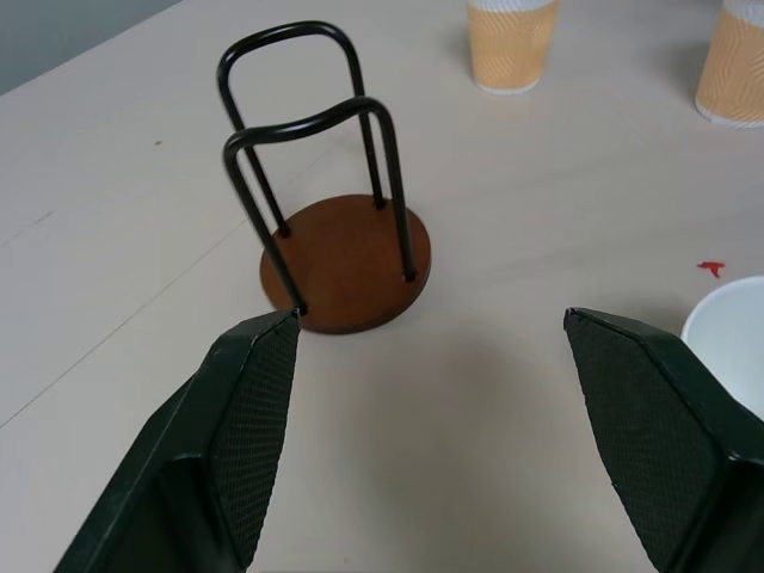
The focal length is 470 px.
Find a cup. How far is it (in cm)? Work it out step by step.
Position in the image: (510, 30)
Endpoints: (472, 47), (548, 47)
Apparent size = 548 - 472 = 76 px
Physical size ≈ 5.4 cm
Distance from the camera = focal length * physical size / apparent size = 470 * 5.4 / 76 = 33.4 cm
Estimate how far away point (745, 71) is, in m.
0.277
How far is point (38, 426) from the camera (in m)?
0.248
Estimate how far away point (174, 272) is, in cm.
30.1
